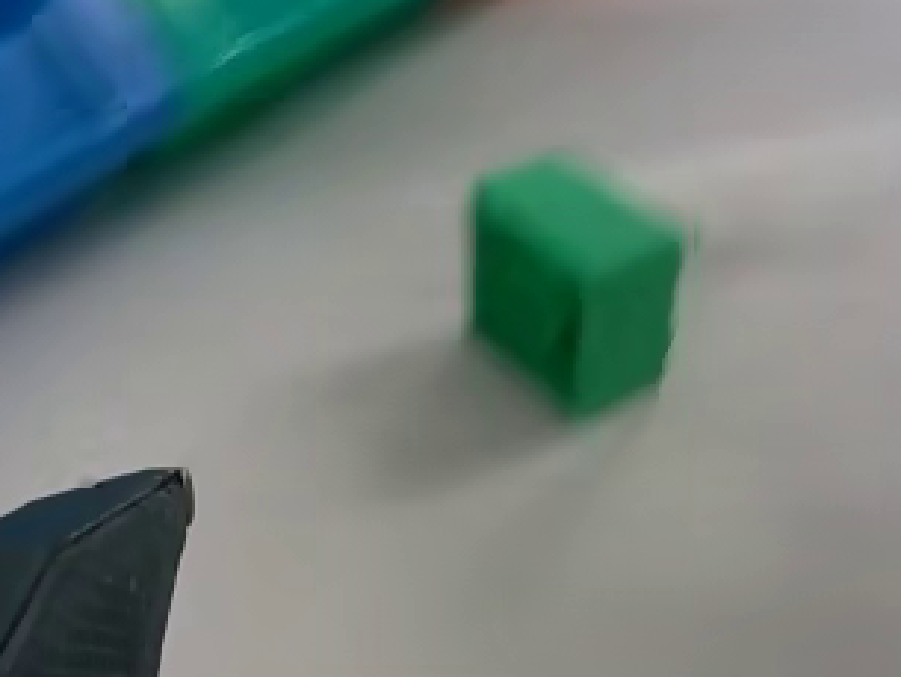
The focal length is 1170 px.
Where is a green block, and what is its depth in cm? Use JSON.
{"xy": [571, 282], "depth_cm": 16.9}
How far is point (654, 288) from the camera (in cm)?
17.4
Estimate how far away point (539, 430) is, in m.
0.19
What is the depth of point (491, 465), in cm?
18.1
